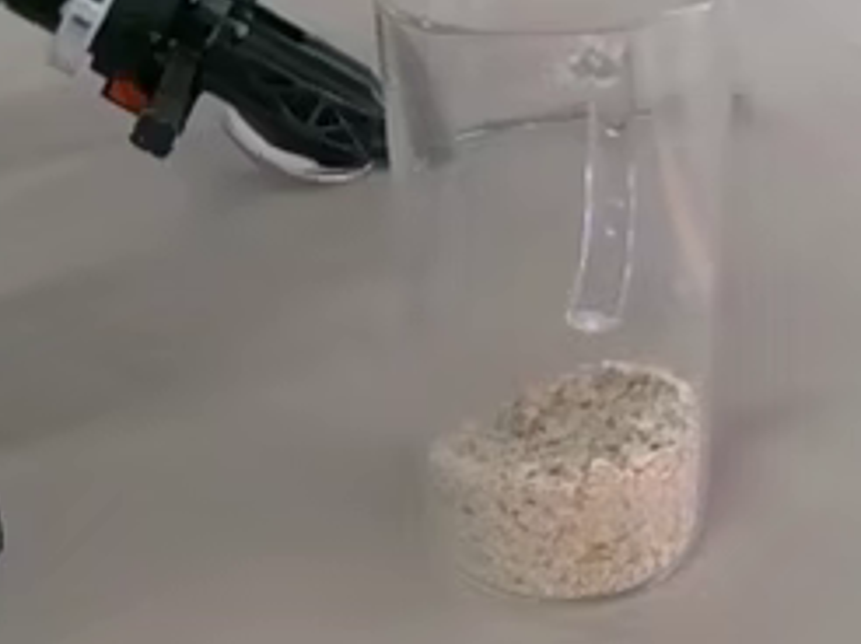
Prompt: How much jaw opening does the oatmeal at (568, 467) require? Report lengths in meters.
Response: 0.055

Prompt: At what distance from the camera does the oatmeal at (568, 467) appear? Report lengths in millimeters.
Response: 276

